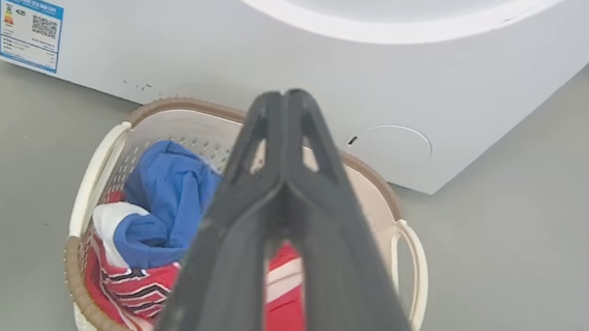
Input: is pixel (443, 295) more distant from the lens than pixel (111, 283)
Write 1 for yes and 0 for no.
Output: 1
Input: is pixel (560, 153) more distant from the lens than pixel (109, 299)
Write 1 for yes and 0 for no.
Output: 1
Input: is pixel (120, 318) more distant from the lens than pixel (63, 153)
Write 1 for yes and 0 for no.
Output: 0
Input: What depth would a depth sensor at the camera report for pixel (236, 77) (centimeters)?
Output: 58.3 centimeters
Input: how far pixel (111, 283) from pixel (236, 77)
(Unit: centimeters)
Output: 26.4 centimeters
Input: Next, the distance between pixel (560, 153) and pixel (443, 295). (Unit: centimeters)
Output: 47.1 centimeters
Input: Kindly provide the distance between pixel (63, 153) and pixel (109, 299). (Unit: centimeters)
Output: 22.5 centimeters
